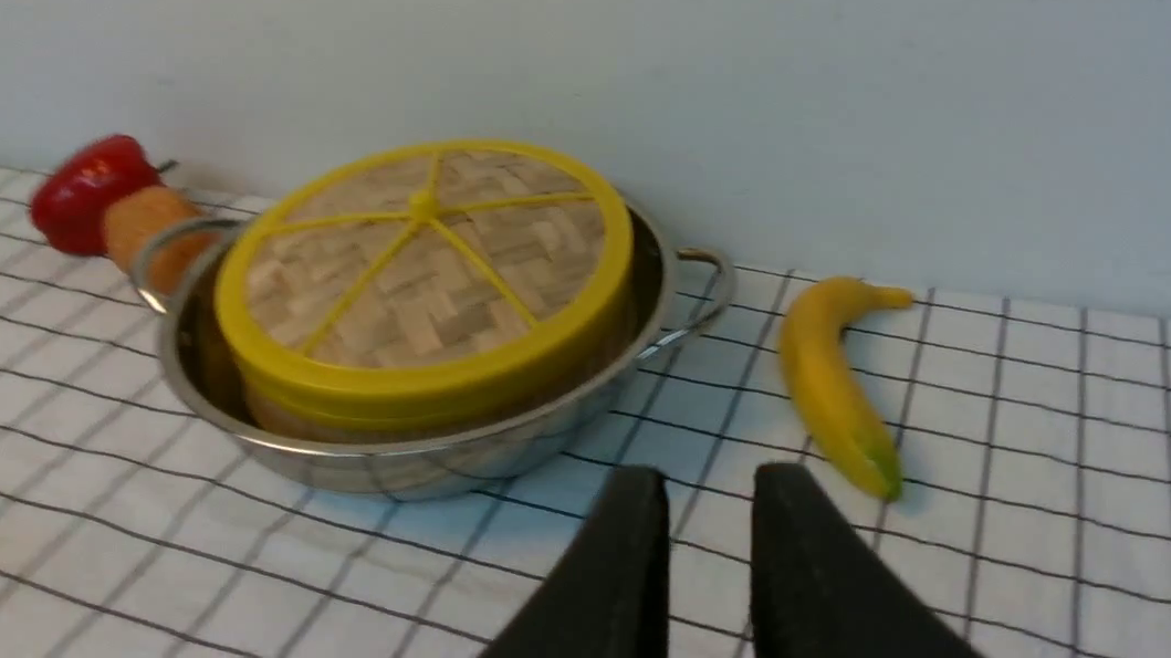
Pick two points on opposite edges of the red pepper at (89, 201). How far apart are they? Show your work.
True size ≈ 9.2 cm
Endpoints: (50, 243), (141, 146)
Apparent size = √((141 − 50)² + (243 − 146)²) = 133 px
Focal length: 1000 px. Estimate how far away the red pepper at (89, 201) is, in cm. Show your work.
Depth = focal length × true size ÷ apparent size = 1000 × 9.2 ÷ 133 = 69.2 cm
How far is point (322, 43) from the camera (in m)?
0.70
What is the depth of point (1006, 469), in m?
0.54
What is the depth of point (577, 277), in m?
0.54
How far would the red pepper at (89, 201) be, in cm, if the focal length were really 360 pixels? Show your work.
Depth = focal length × true size ÷ apparent size = 360 × 9.2 ÷ 133 = 24.9 cm
